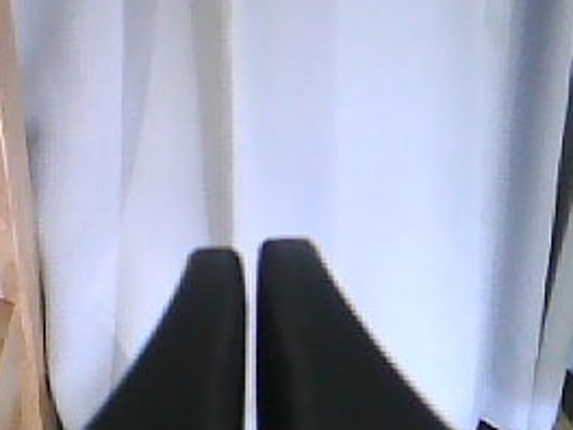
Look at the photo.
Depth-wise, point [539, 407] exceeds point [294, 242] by 1153 millimeters.
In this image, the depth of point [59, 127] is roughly 908 millimeters.
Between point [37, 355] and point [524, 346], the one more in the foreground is point [37, 355].
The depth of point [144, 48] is 895 millimeters.
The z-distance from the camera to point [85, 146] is 921 millimeters.
